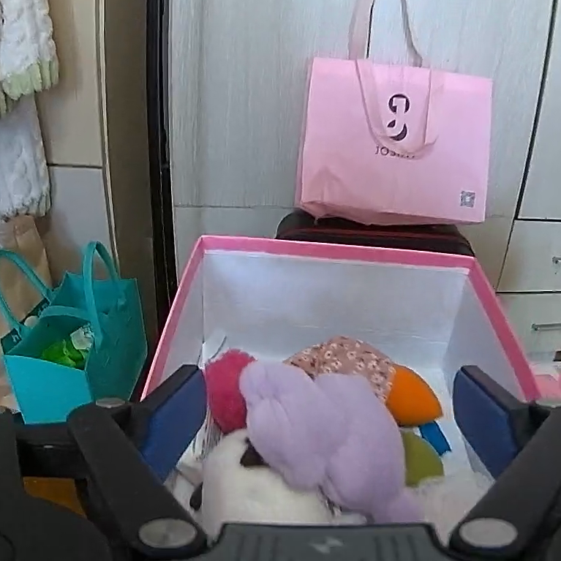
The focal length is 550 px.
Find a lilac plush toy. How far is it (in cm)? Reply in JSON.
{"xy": [324, 431], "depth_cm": 24.4}
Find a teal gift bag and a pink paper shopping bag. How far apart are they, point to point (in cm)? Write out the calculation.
Teal gift bag: pixel (108, 363), depth ≈ 90.0 cm
Pink paper shopping bag: pixel (393, 141), depth ≈ 88.4 cm
Offset in the image plane ≈ 62.3 cm
Depth offset = 90.0 − 88.4 = 1.6 cm
Straight-line distance = √(offset in the image plane² + depth offset²) = √(62.3² + 1.6²) = 62.3 cm
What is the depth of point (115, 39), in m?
1.011
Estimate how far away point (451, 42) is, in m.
0.923
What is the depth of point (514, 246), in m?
1.149
